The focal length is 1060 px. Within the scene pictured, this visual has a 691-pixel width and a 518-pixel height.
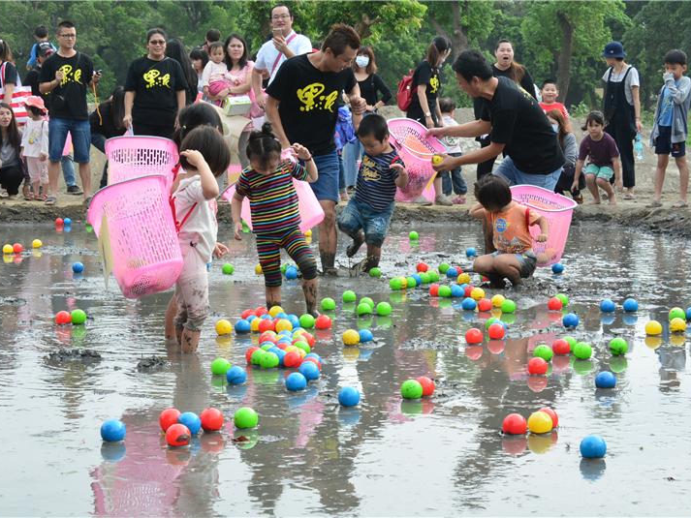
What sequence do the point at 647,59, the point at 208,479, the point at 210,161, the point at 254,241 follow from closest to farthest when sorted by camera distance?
the point at 208,479 < the point at 210,161 < the point at 254,241 < the point at 647,59

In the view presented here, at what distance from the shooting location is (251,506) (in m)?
4.16

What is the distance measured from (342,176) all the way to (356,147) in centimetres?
73

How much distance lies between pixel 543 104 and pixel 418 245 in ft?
9.88

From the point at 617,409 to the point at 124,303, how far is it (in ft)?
14.6

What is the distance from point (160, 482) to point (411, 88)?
11.0m

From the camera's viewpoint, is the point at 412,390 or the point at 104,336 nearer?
the point at 412,390

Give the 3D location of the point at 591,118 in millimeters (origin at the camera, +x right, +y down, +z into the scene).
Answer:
(3370, -1924, 14531)

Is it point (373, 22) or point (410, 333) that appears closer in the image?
point (410, 333)

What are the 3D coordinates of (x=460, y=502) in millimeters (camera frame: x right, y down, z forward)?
(458, 967, 4216)

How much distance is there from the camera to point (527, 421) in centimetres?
519

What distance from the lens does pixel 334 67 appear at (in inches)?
352

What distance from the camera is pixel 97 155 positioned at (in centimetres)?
1902

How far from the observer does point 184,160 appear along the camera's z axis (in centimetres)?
665

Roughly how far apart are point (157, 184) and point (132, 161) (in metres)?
1.71

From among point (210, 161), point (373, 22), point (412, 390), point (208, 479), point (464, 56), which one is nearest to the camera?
point (208, 479)

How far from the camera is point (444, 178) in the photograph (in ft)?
51.9

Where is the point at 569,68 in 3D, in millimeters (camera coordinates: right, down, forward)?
(8851, -7548, 41958)

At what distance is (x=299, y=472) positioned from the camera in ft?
15.0

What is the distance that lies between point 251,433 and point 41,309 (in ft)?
12.4

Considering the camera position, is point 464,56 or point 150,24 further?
point 150,24

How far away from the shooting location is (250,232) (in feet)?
43.5

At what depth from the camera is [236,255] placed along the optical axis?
1147cm
